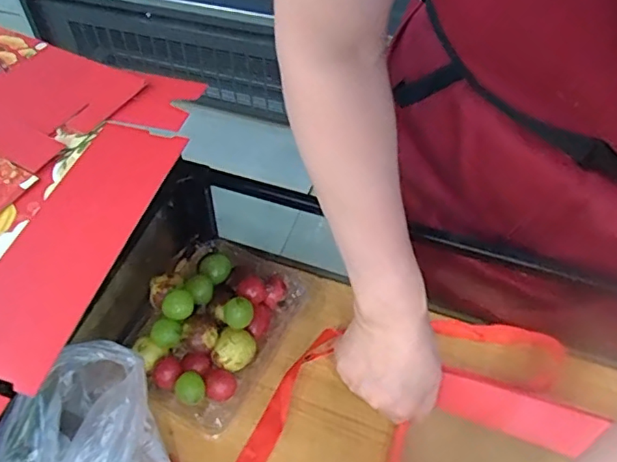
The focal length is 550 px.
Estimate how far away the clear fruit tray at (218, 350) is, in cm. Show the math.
Edge pixels: (249, 253), (163, 407)
Actual span ≈ 18.4 cm
Span in the image = √((249 - 163)² + (407 - 253)²) = 176 px
Depth = focal length × actual span / span in the image = 550 × 18.4 / 176 = 57.5 cm
